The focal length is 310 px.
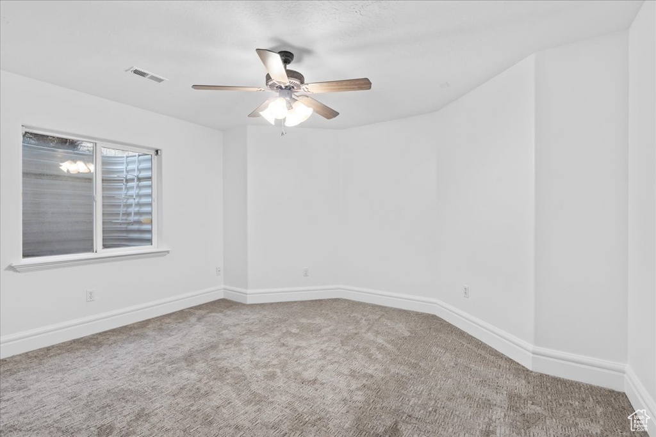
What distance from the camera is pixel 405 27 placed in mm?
2049

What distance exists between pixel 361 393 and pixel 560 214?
1980 millimetres

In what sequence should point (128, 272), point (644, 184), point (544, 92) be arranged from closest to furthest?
1. point (644, 184)
2. point (544, 92)
3. point (128, 272)

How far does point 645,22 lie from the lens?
185cm

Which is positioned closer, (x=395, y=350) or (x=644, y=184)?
(x=644, y=184)

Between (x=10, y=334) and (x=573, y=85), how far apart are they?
5.03 m

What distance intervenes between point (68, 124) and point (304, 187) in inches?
105

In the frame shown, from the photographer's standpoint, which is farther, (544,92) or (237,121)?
(237,121)

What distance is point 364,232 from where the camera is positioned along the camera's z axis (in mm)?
4297

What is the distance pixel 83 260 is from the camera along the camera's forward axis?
313 cm

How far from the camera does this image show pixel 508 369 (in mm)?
2441

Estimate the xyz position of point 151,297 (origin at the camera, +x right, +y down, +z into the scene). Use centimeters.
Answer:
(-214, 96, 373)

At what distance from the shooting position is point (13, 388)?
2.19 m

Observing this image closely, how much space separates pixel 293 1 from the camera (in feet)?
5.87

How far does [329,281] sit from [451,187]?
2132 millimetres

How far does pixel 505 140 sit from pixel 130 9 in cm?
296

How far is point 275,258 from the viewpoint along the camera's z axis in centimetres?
432

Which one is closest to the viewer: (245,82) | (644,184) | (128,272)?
(644,184)

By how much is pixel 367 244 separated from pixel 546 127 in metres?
2.47

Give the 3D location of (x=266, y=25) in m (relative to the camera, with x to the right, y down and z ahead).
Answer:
(-0.40, -1.26, 2.01)

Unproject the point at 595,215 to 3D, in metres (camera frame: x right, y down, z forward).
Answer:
(1.92, -0.02, 2.20)

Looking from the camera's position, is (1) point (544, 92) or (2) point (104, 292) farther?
(2) point (104, 292)

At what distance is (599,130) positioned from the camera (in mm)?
2182
